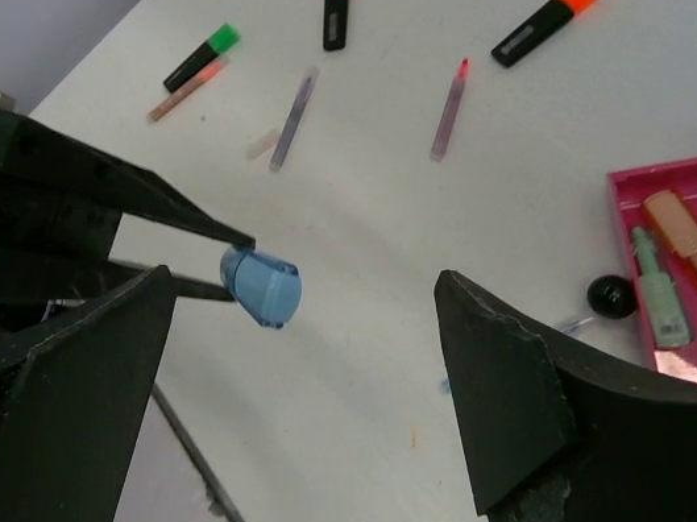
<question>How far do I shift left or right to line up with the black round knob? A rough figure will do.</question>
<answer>Around 194 mm to the right.</answer>
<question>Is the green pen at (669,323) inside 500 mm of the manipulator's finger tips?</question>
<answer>yes</answer>
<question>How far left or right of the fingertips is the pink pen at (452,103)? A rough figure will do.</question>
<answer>Probably 119 mm to the right.</answer>
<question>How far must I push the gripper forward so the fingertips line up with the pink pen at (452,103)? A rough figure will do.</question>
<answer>298 mm in the pointing direction.</answer>
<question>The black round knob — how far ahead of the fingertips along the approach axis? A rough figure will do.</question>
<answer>Roughly 97 mm ahead of the tips.</answer>
